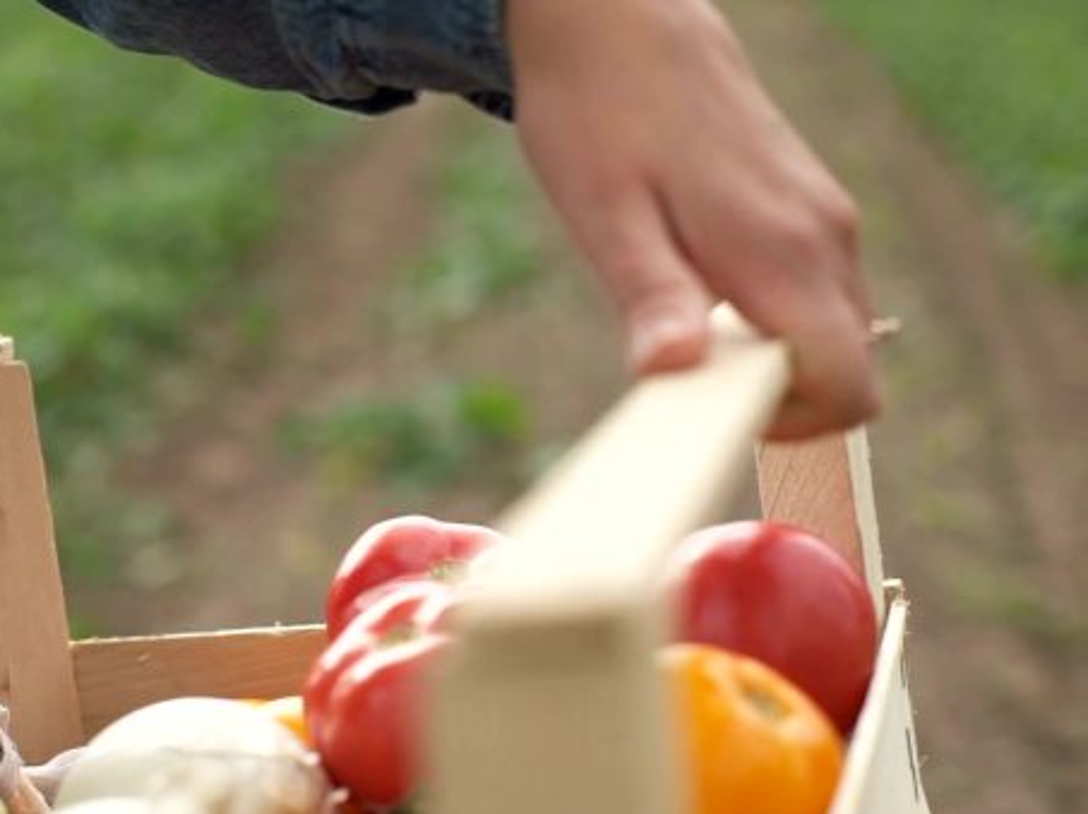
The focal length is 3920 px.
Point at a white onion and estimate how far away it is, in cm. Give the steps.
Location: (226, 752)
Endpoints: (97, 735), (335, 812)
Apparent span = sqrt((335 - 97)^2 + (812 - 735)^2) = 250 px
True span ≈ 6.8 cm
Distance = focal length * true span / apparent span = 3920 * 6.8 / 250 = 106.6 cm
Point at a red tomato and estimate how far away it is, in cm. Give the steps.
Location: (378, 692)
Endpoints: (354, 798), (409, 584)
Apparent span = sqrt((409 - 354)^2 + (798 - 584)^2) = 221 px
True span ≈ 6.1 cm
Distance = focal length * true span / apparent span = 3920 * 6.1 / 221 = 108.2 cm
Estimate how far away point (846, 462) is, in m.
1.224
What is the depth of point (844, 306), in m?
1.007
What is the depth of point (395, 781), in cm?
107.0
